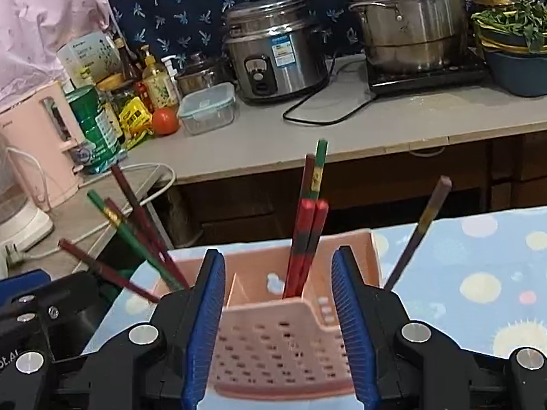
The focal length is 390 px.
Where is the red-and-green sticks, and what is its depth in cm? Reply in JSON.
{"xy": [307, 239], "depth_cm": 23.2}
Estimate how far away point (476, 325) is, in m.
0.331
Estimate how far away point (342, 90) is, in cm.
96.5
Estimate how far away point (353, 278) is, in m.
0.103
